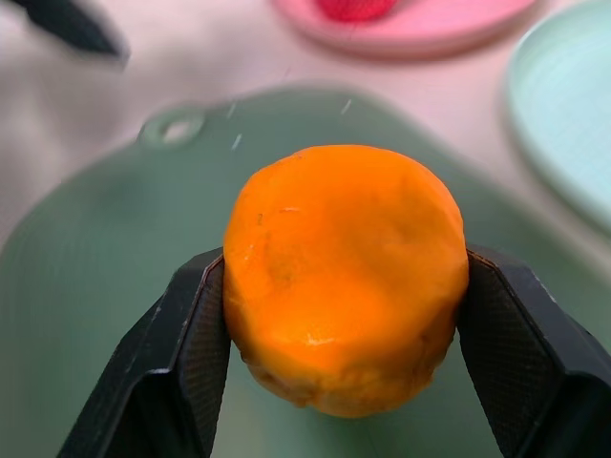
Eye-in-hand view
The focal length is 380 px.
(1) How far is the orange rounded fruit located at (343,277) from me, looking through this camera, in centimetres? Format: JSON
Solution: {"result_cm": 7.2}
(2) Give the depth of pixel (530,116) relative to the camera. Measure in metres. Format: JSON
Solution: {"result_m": 0.174}
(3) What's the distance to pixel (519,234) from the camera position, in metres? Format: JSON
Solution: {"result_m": 0.146}
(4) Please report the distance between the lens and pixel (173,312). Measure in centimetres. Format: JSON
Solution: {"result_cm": 6.6}
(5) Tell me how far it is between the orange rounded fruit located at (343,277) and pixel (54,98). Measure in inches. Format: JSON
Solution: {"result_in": 9.8}
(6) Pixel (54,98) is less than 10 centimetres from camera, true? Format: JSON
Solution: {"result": false}
